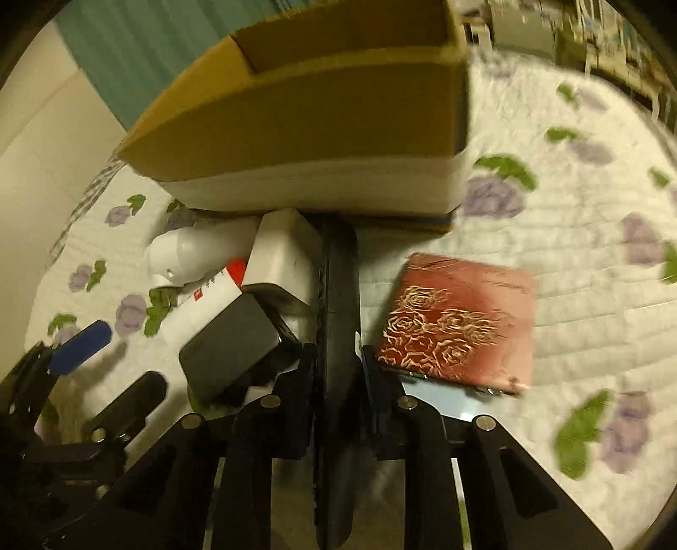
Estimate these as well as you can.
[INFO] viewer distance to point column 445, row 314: 4.3 inches.
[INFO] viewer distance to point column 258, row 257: 5.6 inches.
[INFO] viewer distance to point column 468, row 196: 5.8 inches.
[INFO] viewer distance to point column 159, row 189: 10.5 inches.
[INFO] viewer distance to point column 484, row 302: 4.1 inches.
